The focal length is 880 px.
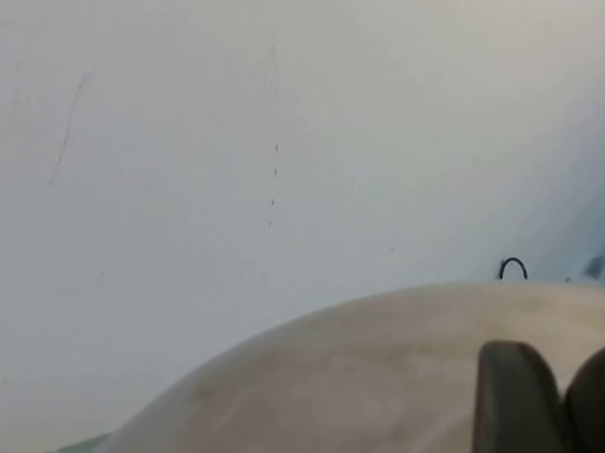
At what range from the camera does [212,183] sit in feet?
1.585

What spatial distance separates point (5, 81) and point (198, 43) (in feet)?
0.296

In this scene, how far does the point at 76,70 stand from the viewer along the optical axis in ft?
1.288

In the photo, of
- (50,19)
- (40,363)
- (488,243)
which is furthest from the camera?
(488,243)

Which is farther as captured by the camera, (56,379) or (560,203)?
(560,203)

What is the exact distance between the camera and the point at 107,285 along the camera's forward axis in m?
0.477

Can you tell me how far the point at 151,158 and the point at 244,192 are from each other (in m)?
0.070

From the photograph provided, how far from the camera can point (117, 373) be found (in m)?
0.518

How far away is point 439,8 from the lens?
1.652ft

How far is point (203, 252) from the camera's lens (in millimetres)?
509

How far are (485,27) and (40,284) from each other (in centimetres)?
30.2

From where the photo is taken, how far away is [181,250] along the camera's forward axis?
49.8 centimetres

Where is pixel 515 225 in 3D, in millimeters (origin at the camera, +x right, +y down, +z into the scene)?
(173, -1, 717)

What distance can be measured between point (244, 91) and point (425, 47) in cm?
12.6

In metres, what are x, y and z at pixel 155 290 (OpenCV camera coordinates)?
(-0.082, 0.036, 0.500)

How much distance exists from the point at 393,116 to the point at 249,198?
104mm

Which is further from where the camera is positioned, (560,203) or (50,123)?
(560,203)

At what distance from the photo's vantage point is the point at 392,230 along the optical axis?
60.9cm

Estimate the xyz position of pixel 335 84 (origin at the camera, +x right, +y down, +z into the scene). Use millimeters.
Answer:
(18, -79, 487)

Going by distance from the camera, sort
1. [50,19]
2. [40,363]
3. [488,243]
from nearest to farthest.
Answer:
[50,19]
[40,363]
[488,243]

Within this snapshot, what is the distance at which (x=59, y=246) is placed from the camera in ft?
1.463

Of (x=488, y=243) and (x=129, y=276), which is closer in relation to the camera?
(x=129, y=276)

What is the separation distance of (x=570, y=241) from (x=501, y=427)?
748 millimetres
